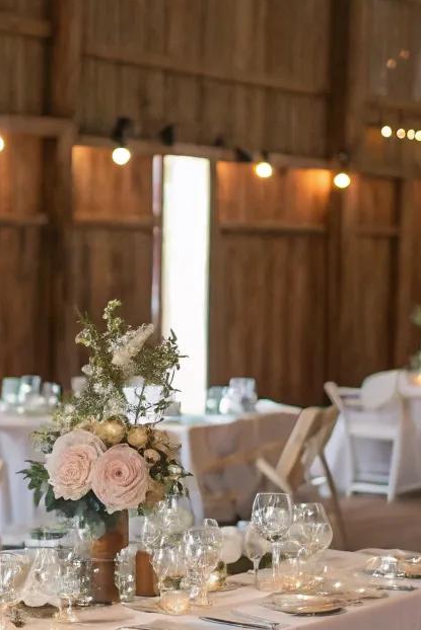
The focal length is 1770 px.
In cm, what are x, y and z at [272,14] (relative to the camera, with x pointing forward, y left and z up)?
(1474, -51, 248)

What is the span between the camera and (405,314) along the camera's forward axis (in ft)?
55.5

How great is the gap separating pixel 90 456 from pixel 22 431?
4577 mm

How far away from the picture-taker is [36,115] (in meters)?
12.0

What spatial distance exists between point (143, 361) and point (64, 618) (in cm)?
66

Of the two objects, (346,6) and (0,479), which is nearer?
(0,479)

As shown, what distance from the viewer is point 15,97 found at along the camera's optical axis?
11865mm

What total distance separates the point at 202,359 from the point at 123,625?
10134mm

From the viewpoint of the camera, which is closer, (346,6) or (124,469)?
(124,469)

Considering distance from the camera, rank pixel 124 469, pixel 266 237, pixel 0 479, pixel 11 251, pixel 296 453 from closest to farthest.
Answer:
1. pixel 124 469
2. pixel 0 479
3. pixel 296 453
4. pixel 11 251
5. pixel 266 237

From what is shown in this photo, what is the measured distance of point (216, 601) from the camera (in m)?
4.32

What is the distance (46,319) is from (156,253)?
151 cm

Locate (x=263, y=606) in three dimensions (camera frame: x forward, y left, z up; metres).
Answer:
(4.28, -0.13, -0.70)

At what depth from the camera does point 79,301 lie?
12.6 meters

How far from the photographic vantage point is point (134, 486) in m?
4.07

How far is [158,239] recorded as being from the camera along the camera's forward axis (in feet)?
44.1

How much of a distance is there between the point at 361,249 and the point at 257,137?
85.2 inches

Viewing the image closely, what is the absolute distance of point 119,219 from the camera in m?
13.0

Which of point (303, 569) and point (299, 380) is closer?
point (303, 569)

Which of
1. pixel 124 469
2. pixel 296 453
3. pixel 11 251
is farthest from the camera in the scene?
pixel 11 251

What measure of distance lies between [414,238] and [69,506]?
44.0ft

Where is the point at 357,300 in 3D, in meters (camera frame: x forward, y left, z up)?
(16.18, -1.33, 0.13)

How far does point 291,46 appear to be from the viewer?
1506 centimetres
